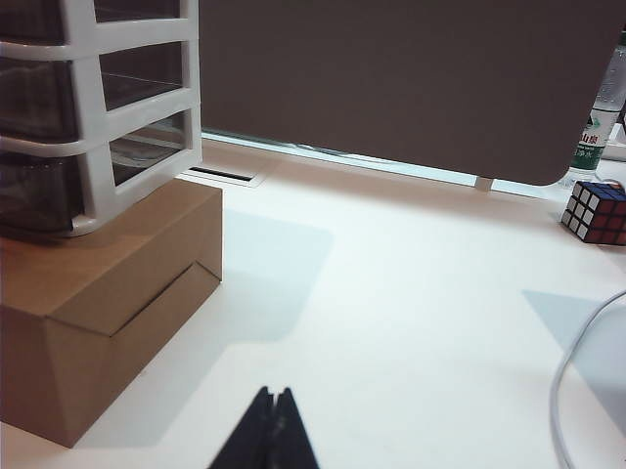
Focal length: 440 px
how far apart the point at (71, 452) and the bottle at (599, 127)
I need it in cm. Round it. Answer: roughly 77 cm
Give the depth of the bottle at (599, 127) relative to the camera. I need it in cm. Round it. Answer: roughly 69 cm
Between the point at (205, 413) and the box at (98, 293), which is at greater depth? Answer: the point at (205, 413)
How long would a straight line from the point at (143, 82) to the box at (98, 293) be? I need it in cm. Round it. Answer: roughly 15 cm
